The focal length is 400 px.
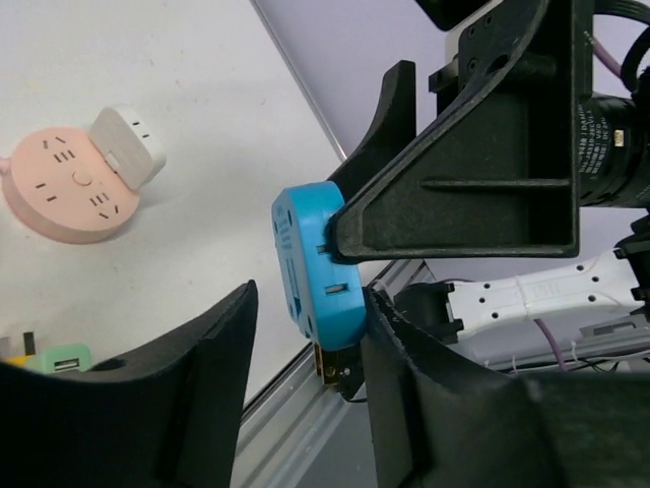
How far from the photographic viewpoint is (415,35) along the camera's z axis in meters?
0.660

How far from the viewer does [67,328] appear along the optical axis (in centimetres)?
31.9

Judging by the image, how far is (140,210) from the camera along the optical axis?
1.325 feet

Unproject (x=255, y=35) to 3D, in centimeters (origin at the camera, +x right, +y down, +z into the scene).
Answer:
(-11.7, -36.4, 68.0)

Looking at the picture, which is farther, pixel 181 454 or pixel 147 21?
pixel 147 21

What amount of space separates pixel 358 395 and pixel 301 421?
98 mm

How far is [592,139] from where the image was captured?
16.7 centimetres

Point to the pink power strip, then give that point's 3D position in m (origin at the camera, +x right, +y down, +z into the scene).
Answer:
[69,184], at (-0.215, -0.053, 0.334)

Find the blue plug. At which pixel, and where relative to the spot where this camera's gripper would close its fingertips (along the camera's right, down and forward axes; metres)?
(314, 269), offset (0.003, -0.011, -0.029)

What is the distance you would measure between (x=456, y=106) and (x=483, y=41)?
57 mm

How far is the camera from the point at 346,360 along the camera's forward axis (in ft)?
1.689

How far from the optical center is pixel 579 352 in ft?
2.261

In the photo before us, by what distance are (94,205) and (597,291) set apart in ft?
1.661

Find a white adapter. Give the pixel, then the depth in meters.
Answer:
(127, 142), 0.339 meters

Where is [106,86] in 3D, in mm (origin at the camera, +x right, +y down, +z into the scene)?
(-236, -173, 427)

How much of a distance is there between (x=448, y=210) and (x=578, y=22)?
71mm

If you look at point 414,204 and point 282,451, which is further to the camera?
point 282,451

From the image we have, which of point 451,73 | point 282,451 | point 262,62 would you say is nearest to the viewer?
point 451,73

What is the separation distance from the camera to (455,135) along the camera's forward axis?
128mm

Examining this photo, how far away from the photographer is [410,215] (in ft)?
0.405
